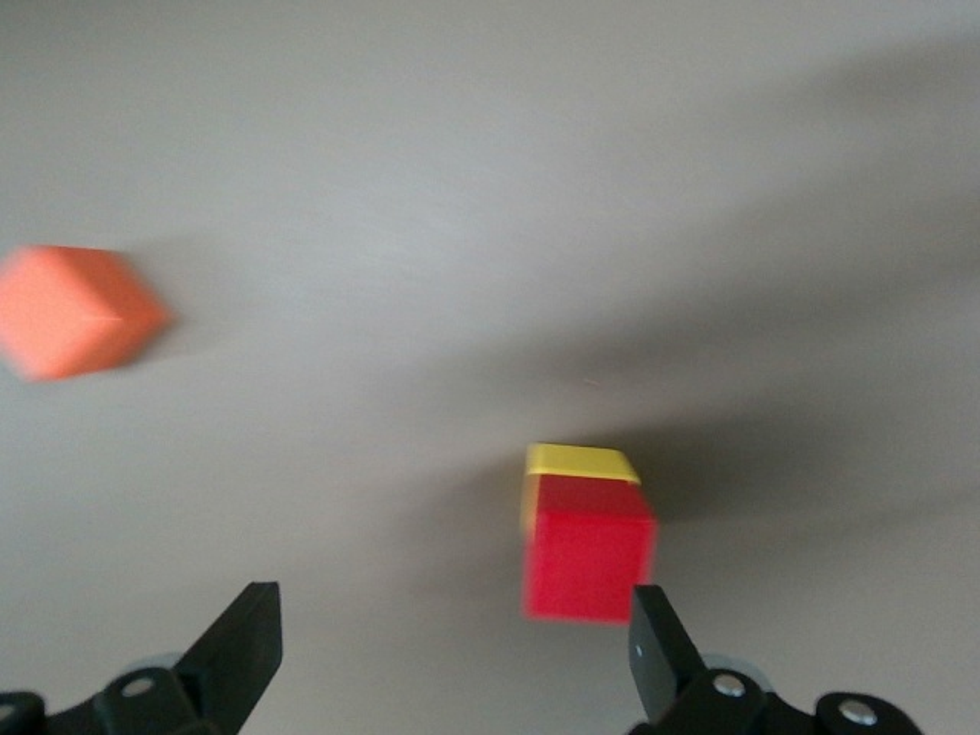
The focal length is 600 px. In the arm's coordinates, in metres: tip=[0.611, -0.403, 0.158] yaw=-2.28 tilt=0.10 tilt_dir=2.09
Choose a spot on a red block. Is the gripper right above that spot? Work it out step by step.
Red block: pixel (590, 547)
Going straight down, the gripper lands at: (485, 435)
Error right in the picture ≈ 0.045 m
Error up in the picture ≈ -0.018 m
Picture right, in the arm's axes = (cos(yaw), sin(yaw)) = (cos(-2.28), sin(-2.28)) = (-0.651, -0.759)
Picture up, in the arm's axes = (-sin(yaw), cos(yaw)) = (0.759, -0.651)
Move = error right × picture right + error up × picture up = 0.045 × (-0.651, -0.759) + (-0.018) × (0.759, -0.651) = (-0.043, -0.022) m
Goal = tip + move = (0.611, -0.403) + (-0.043, -0.022) = (0.568, -0.425) m
Length of the move = √((-0.043)² + (-0.022)²) = 0.048 m
Lined up (within 0.02 m)? 0.048 ≥ 0.02, so no
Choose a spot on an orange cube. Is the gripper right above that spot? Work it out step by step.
Orange cube: pixel (80, 314)
Going straight down, the gripper lands at: (485, 435)
Error right in the picture ≈ -0.193 m
Error up in the picture ≈ 0.071 m
Picture right, in the arm's axes = (cos(yaw), sin(yaw)) = (cos(-2.28), sin(-2.28)) = (-0.651, -0.759)
Picture up, in the arm's axes = (-sin(yaw), cos(yaw)) = (0.759, -0.651)
Move = error right × picture right + error up × picture up = -0.193 × (-0.651, -0.759) + 0.071 × (0.759, -0.651) = (0.180, 0.100) m
Goal = tip + move = (0.611, -0.403) + (0.180, 0.100) = (0.791, -0.303) m
Length of the move = √(0.180² + 0.100²) = 0.206 m
Lined up (within 0.02 m)? 0.206 ≥ 0.02, so no
